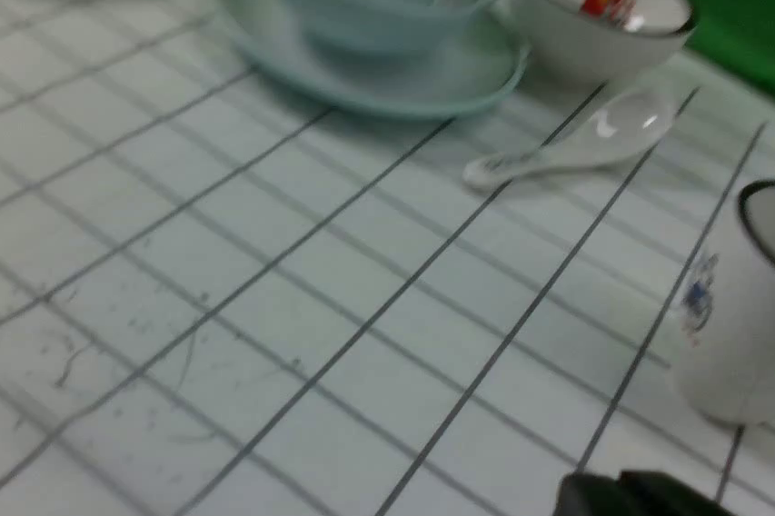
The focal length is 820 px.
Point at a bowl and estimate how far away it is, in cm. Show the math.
Position in the image: (590, 51)
Edge pixels: (519, 30), (693, 30)
Size in the image = 693 - 519 = 174 px
Real size ~ 9.4 cm
Distance from the camera = focal length * real size / size in the image = 820 * 9.4 / 174 = 44.3 cm
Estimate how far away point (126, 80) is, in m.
0.40
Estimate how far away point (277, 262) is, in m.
0.34
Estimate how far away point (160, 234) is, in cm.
33.5
